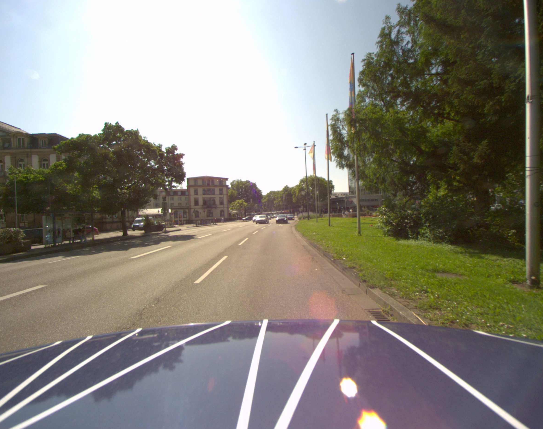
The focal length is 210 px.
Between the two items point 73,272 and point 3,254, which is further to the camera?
point 3,254

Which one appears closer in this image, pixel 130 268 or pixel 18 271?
pixel 130 268

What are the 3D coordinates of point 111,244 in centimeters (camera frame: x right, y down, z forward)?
(-1216, 224, 1554)

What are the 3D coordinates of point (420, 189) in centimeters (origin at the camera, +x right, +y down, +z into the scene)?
(543, -91, 786)

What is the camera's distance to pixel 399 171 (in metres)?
7.96

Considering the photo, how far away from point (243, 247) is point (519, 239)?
10.0 m

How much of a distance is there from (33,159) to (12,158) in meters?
3.55

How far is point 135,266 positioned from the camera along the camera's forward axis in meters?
6.99

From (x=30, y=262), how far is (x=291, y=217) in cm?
4224

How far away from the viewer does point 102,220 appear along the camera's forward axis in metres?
37.7

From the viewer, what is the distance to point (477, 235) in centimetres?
821

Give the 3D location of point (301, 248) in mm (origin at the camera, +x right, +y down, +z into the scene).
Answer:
(1417, 1626, 10055)

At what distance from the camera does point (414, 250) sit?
7669 millimetres

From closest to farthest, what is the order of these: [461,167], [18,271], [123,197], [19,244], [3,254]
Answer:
[461,167] → [18,271] → [3,254] → [19,244] → [123,197]

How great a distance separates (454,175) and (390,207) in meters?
3.44

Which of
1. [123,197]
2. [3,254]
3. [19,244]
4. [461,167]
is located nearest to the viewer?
[461,167]

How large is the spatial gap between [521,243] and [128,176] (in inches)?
857

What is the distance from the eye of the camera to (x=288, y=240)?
13.1 meters

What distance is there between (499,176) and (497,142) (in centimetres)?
105

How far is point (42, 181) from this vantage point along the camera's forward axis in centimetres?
2747

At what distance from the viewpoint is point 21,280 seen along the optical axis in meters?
6.03

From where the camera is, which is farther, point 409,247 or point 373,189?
point 373,189

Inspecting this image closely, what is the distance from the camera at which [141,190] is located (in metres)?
21.8
